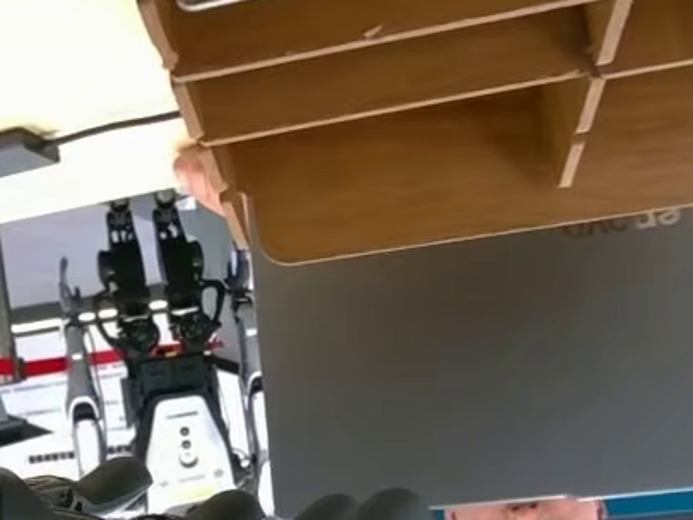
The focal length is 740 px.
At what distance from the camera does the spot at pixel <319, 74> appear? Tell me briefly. Close to 19.4 cm.
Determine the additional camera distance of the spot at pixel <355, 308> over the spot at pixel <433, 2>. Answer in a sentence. My estimate is 16.8 cm.
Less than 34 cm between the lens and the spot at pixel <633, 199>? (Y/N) Y
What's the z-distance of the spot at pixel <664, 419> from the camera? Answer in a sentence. I'd say 32.4 cm.
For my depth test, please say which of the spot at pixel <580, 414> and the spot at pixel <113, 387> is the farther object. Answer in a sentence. The spot at pixel <113, 387> is further.
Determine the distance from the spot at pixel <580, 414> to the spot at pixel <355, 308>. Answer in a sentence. That's roughly 10.5 cm.
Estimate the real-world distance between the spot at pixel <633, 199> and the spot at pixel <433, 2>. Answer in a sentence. That's roughly 10.6 cm.
